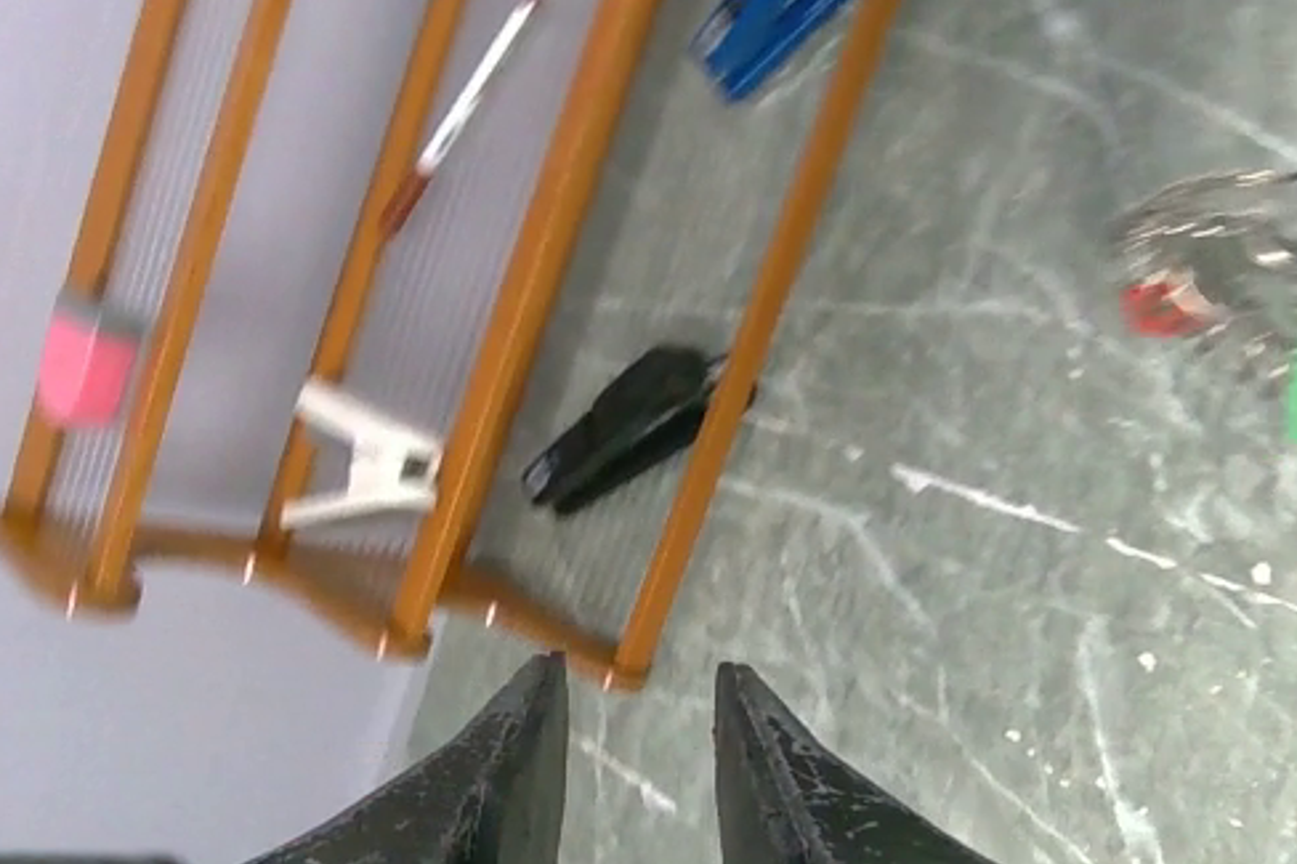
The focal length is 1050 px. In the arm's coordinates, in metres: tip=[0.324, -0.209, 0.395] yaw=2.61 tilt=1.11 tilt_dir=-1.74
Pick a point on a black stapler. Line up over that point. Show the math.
Black stapler: at (641, 421)
Going straight down, the gripper lands at: (1169, 679)
Gap right in the picture ≈ -0.249 m
Gap up in the picture ≈ 0.140 m
Picture right, in the arm's axes = (cos(yaw), sin(yaw)) = (cos(2.61), sin(2.61)) = (-0.862, 0.507)
Picture up, in the arm's axes = (-sin(yaw), cos(yaw)) = (-0.507, -0.862)
Move = gap right * picture right + gap up * picture up = -0.249 * (-0.862, 0.507) + 0.140 * (-0.507, -0.862) = (0.144, -0.247) m
Target = tip + move = (0.324, -0.209) + (0.144, -0.247) = (0.468, -0.456) m
Length of the move = sqrt(0.144^2 + (-0.247)^2) = 0.286 m
Already lined up (within 0.02 m)? 0.286 >= 0.02, so no
